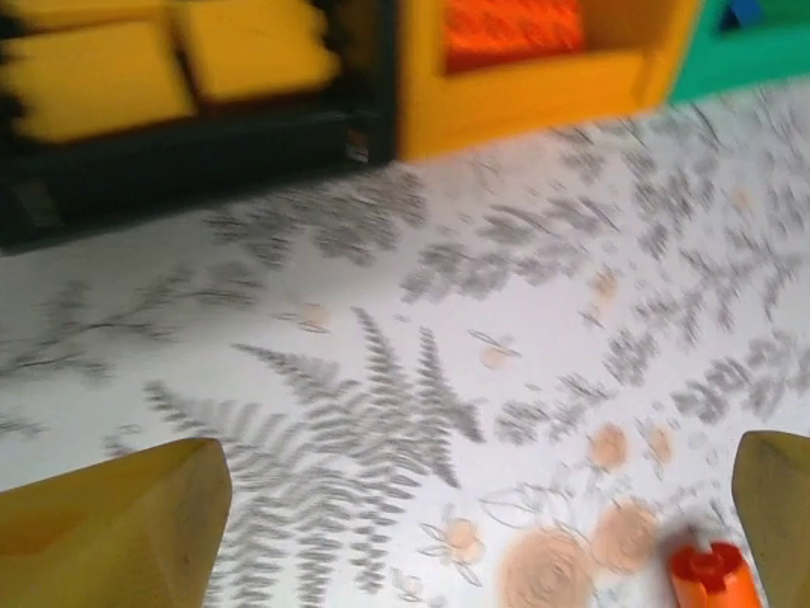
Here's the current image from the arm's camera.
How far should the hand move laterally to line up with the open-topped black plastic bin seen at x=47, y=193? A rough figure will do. Close to 11 cm left.
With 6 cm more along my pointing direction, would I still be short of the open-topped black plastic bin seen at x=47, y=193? Yes
